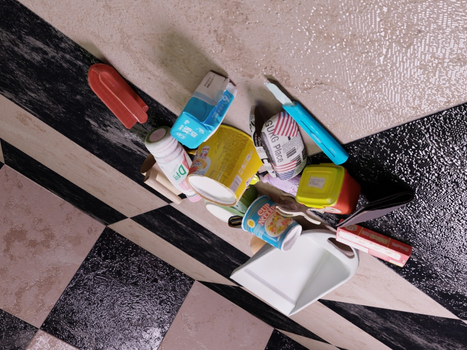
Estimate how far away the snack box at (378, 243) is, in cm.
96.7
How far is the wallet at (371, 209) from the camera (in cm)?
78.1
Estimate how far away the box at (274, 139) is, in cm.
76.0
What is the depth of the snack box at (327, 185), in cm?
79.2
